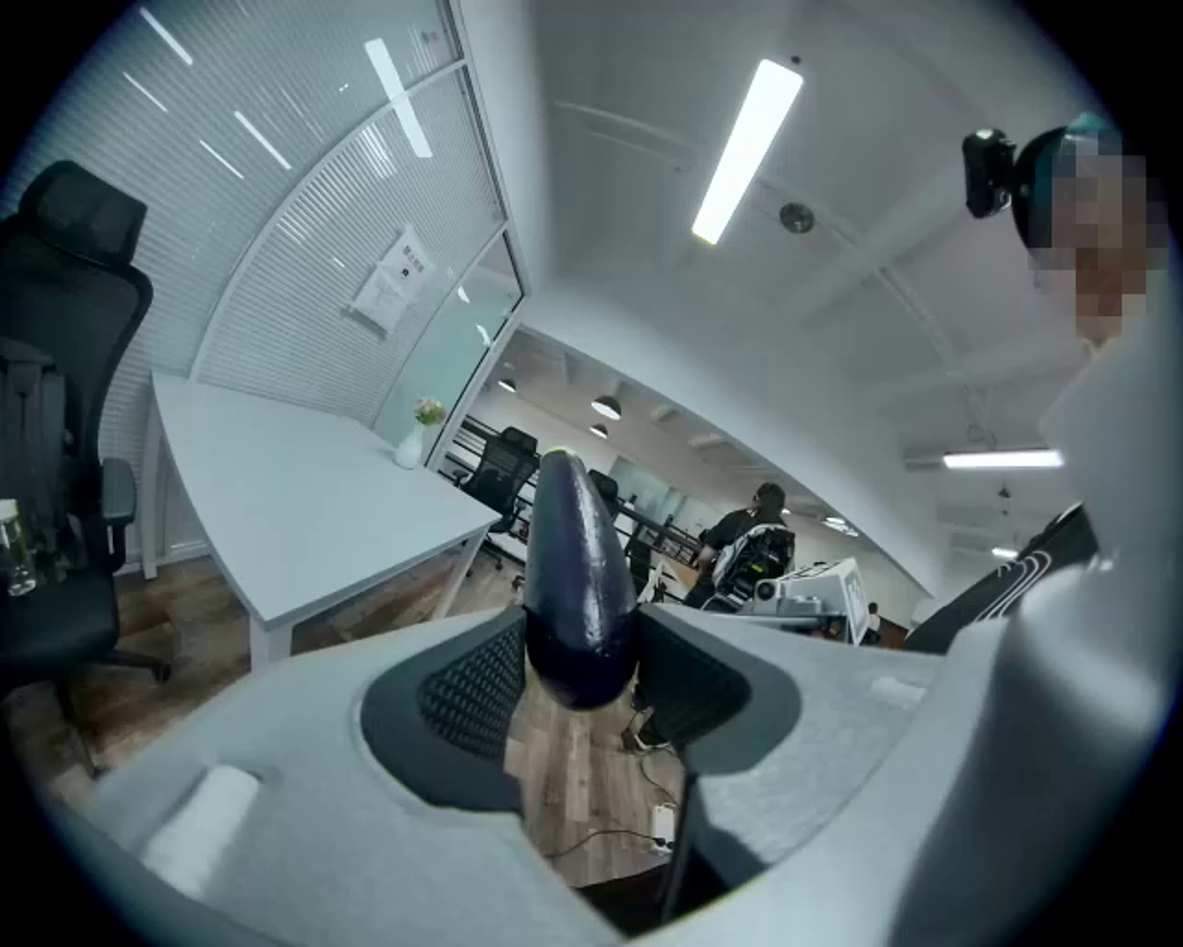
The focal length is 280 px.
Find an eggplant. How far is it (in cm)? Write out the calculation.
Pixel: (577, 570)
Opposite edges: (525, 579), (631, 579)
Size in the image = 631 - 525 = 106 px
True size ~ 4.1 cm
Distance from the camera = focal length * true size / size in the image = 280 * 4.1 / 106 = 10.8 cm
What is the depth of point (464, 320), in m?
2.011
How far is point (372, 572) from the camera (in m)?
0.428
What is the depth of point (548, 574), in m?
0.101
